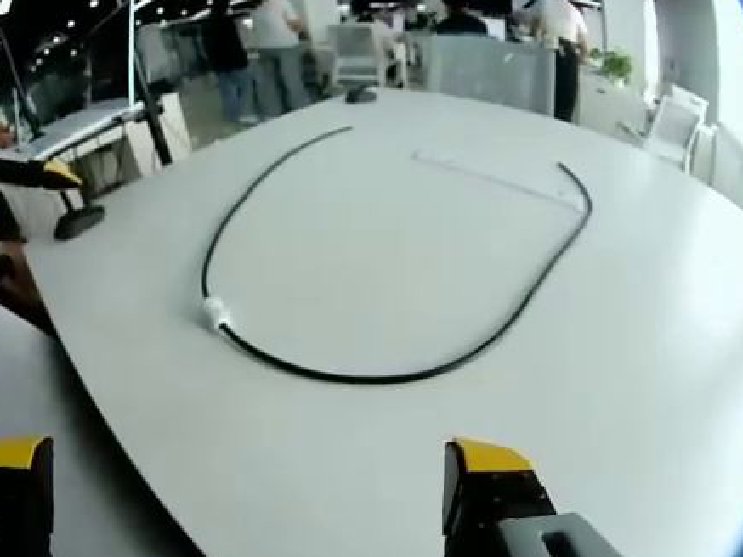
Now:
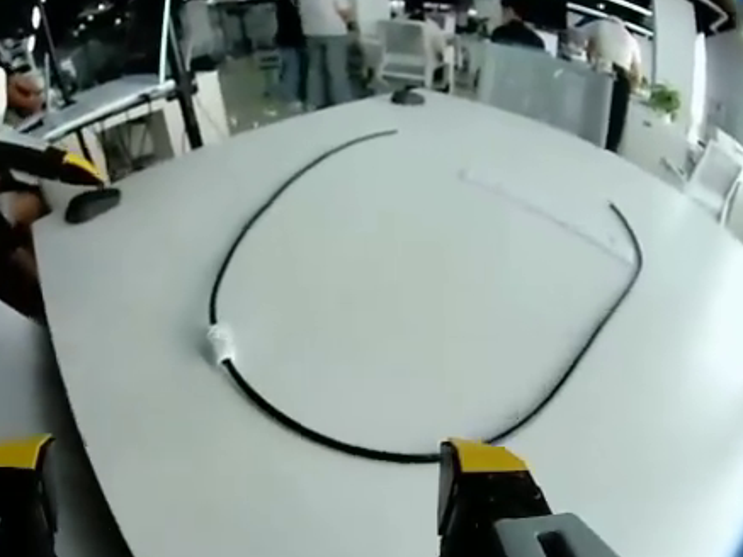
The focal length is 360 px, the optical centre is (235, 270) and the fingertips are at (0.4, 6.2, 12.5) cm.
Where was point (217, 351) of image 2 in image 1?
[213, 318]
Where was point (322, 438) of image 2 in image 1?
[314, 374]
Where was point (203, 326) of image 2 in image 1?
[198, 301]
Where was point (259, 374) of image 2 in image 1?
[252, 332]
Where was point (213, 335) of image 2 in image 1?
[208, 306]
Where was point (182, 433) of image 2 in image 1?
[192, 388]
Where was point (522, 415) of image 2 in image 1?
[482, 341]
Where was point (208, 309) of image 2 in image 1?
[200, 287]
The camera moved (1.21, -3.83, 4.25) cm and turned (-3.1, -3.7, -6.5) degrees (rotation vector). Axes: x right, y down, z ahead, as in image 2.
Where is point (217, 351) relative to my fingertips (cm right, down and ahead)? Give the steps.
Match in image 1: (213, 318)
Lens distortion: small
With the camera's turn undone = (213, 318) rotated by (3.1, 3.7, 6.5) degrees = (232, 297)
Shift in y = 297 − 351 = -54 px
Pixels from centre = 297 − 270 = 27 px
Depth = (focal length × move down − pixels from centre × move ahead) / shift = (360 × (-3.83) − 27 × 4.25) / (-54) = (-1378.8 − 114.75) / (-54) = -1493.55 / (-54) = 27.7 cm
Right of the camera = (x − centre x) × depth / focal length = (217 − 235) × 27.7 / 360 = -1.4 cm
Down from the camera = (y − centre y) × depth / focal length = (351 − 270) × 27.7 / 360 = 6.2 cm
Offset = (right, down, depth) − fingertips = (-1.4, 6.2, 27.7) − (0.4, 6.2, 12.5) = (-1.8, 0.0, 15.2) cm
If I closed now, would that point be between the fingertips? no
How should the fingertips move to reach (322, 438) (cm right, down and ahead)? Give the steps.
Match in image 1: (314, 374)
Lens distortion: too large to triangulate
Depth by eye ≈ 20.7 cm
Right of the camera ≈ 5.5 cm
Down from the camera ≈ 10.8 cm
Offset = (right, down, depth) − fingertips = (5.5, 10.8, 20.7) − (0.4, 6.2, 12.5) = (5.1, 4.6, 8.2) cm
If I closed now, would that point be between the fingertips? no
